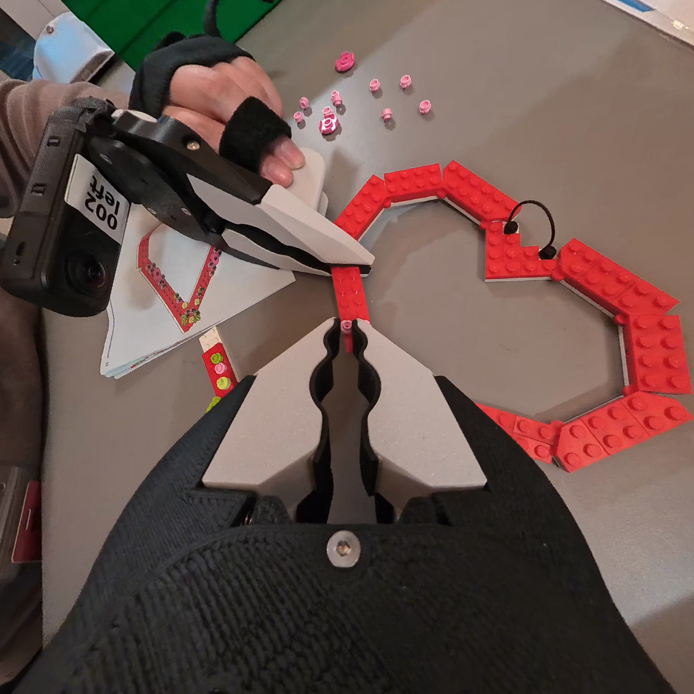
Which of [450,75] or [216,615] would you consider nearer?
[216,615]

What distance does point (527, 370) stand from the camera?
0.140 m

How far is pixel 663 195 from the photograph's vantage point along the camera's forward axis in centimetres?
13.9

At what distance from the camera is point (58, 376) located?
0.259m

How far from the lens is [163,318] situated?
23.3cm

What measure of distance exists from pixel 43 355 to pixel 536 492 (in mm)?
391

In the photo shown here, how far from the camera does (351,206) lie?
0.575ft

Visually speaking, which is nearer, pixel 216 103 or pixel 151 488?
pixel 151 488

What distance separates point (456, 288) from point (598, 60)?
0.512 feet

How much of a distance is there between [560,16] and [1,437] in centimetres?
48.1

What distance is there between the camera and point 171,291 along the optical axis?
23.7cm

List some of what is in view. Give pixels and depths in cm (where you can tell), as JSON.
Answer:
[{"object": "straight red strip", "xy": [349, 289], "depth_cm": 16.5}, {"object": "tiny pink stud", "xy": [346, 326]}, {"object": "instruction booklet", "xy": [169, 285], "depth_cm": 24.0}, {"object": "grey table", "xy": [450, 112], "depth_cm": 19.2}]

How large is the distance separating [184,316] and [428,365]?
0.187 m

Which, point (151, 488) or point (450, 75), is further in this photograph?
point (450, 75)

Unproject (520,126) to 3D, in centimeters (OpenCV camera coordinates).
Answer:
(10.3, -13.1, 17.3)

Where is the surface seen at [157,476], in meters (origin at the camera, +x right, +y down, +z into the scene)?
(-0.043, 0.029, 0.066)

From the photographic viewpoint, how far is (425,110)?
0.642ft

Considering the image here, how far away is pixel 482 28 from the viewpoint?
201mm
